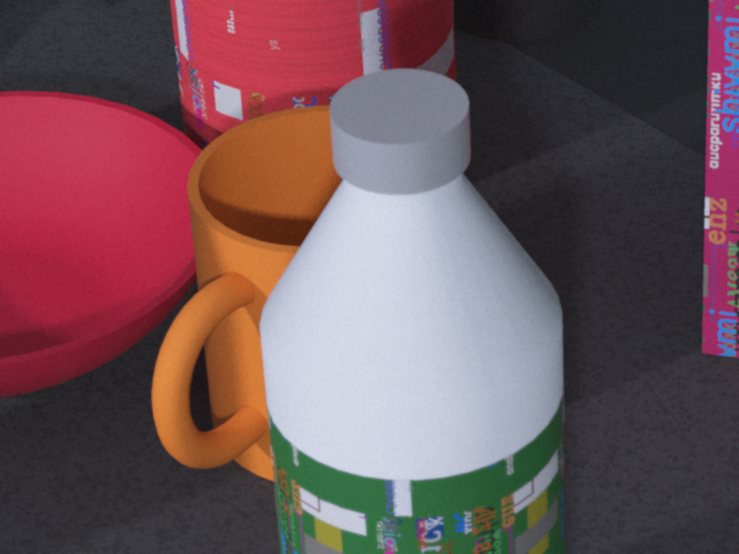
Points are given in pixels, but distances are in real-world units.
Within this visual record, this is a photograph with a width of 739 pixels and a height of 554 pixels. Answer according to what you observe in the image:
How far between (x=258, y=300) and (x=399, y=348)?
0.156 metres

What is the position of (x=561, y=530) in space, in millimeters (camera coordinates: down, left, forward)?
(60, -45, 677)

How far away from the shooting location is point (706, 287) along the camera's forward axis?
0.834 meters

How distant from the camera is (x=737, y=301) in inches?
32.84

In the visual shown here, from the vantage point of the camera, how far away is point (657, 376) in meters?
0.842

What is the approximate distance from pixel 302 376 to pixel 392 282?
0.031 m

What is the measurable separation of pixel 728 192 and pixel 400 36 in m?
0.124

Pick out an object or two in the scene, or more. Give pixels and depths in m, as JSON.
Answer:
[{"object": "bottle", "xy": [413, 349], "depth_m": 0.623}]

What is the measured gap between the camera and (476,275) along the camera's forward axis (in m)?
0.626

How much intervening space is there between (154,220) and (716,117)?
188 millimetres

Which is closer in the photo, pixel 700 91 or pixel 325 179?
pixel 325 179

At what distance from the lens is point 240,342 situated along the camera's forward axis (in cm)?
78.9

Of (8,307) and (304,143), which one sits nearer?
(304,143)

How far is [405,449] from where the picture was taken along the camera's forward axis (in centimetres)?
63.1

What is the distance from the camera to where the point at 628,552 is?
781mm

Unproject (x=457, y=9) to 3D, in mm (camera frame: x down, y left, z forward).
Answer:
(-93, -31, 1000)

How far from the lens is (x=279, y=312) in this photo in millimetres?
643

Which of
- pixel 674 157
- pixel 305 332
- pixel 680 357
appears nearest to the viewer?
pixel 305 332
